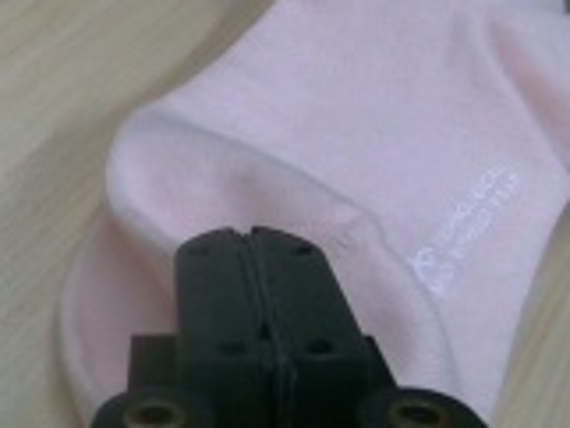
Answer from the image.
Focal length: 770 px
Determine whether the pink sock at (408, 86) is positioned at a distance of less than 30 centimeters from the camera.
Yes.
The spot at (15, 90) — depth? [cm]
Relative to the camera, the spot at (15, 90) sits at a depth of 14.8 centimeters.
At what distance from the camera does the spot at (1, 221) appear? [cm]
Looking through the camera, the spot at (1, 221) is about 13.3 centimeters away.
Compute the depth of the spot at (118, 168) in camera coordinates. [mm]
The estimated depth of the spot at (118, 168) from the camera is 123 millimeters.
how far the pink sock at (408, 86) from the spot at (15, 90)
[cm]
As the crow flies, the pink sock at (408, 86) to the spot at (15, 90) is 8.6 centimeters.
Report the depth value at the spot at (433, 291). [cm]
The z-distance from the camera to the spot at (433, 291) is 15.4 centimeters.
